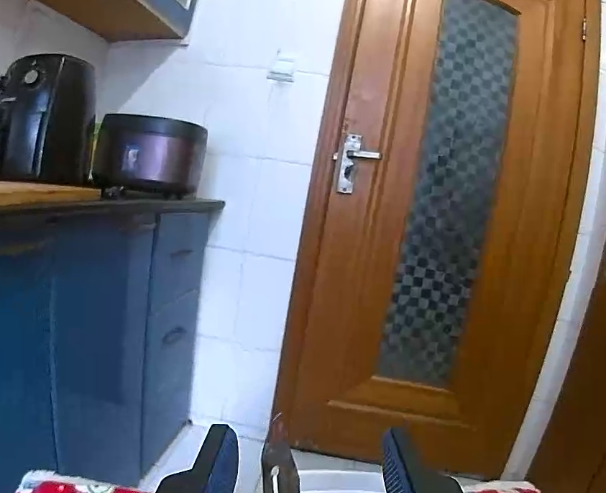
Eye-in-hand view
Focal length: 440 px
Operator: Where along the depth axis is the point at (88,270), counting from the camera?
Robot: 73.3 cm.
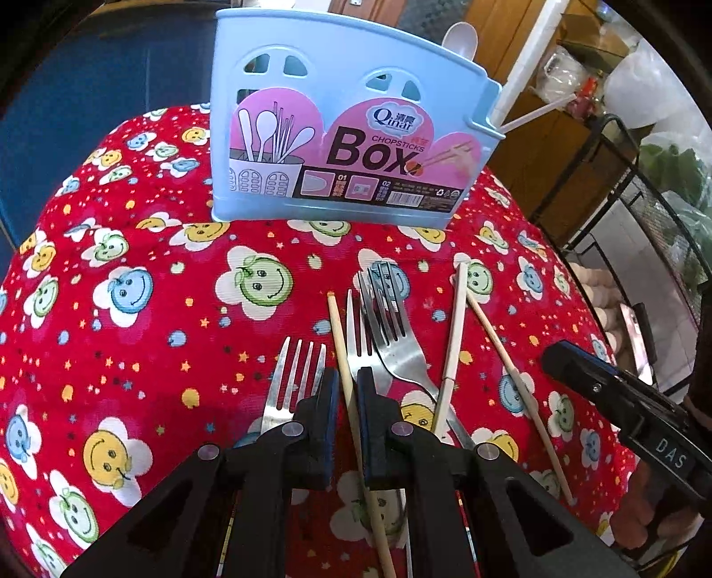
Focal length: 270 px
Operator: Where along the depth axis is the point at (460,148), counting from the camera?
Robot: 14.7 cm.
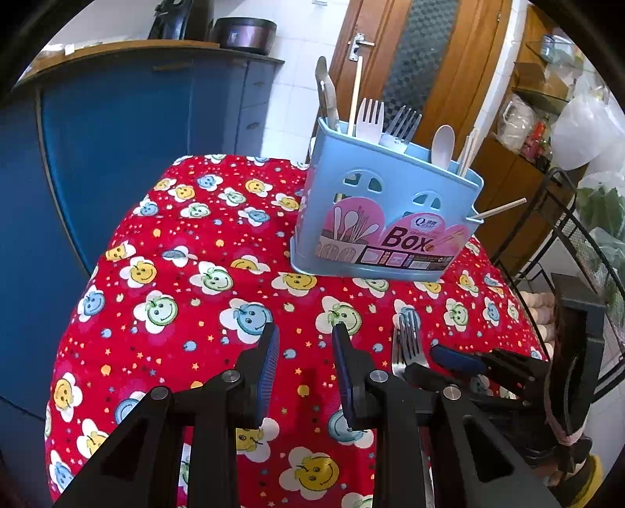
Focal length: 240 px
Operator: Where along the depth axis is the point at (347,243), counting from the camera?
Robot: 21.3 cm.
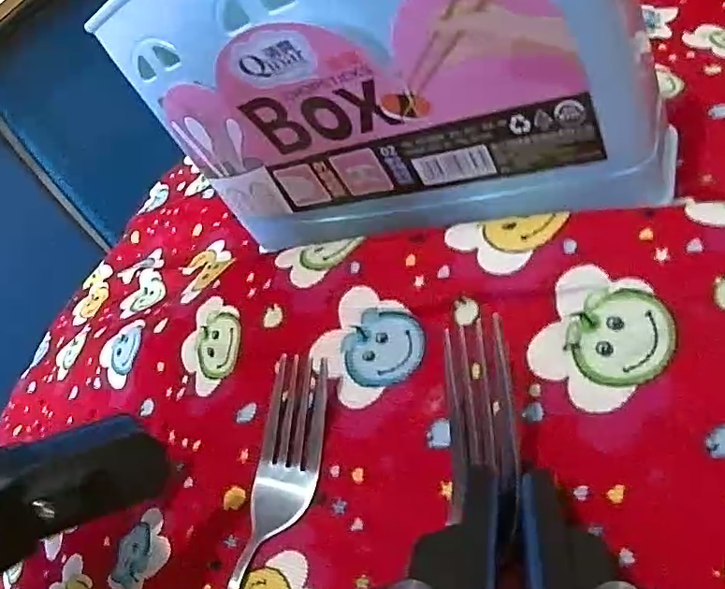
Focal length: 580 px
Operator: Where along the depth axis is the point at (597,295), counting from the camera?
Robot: 13.9 cm.
